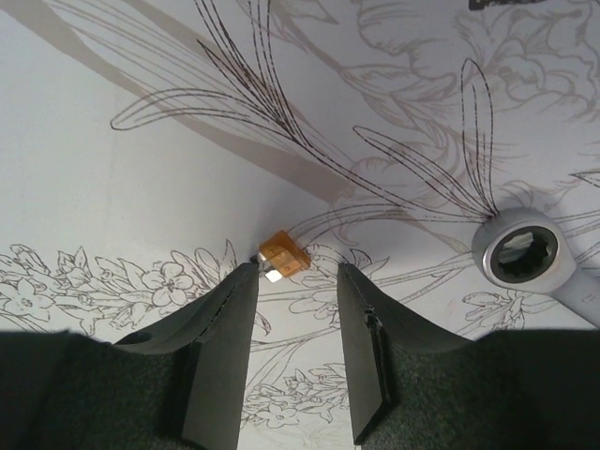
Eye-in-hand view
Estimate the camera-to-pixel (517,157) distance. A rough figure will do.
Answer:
It's roughly 13 cm from the lens.
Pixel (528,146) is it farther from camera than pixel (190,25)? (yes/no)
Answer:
Yes
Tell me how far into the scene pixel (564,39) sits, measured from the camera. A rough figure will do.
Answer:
I'd estimate 12 cm.
